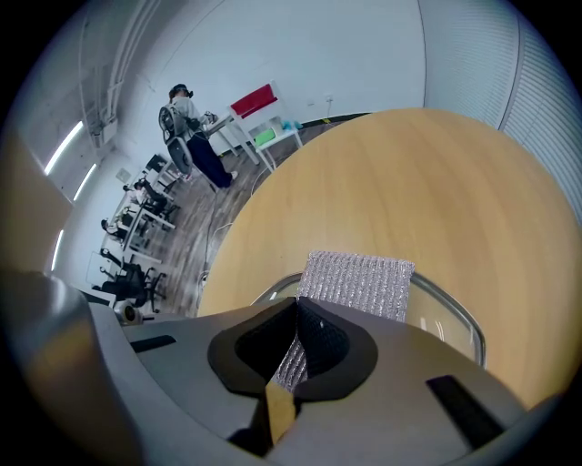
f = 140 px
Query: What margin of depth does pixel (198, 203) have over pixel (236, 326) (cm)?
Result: 196 centimeters, approximately.
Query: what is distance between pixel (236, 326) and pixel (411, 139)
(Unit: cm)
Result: Roughly 34 centimeters in a straight line.
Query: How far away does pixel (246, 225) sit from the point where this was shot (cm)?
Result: The depth is 22 centimeters.
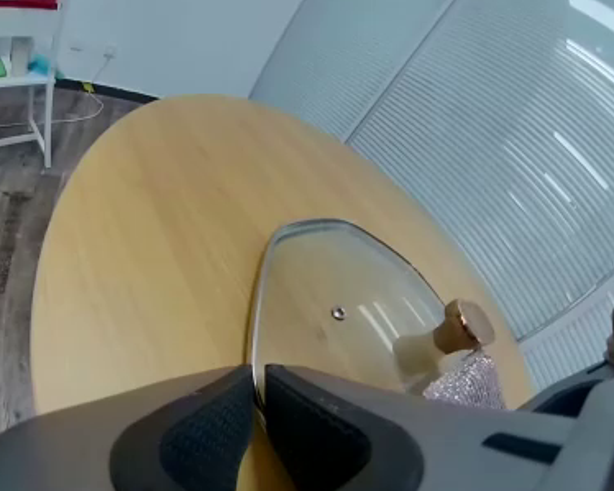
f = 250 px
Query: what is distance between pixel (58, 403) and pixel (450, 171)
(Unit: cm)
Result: Roughly 105 centimeters in a straight line.
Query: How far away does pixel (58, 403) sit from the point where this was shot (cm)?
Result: The depth is 5 centimeters.
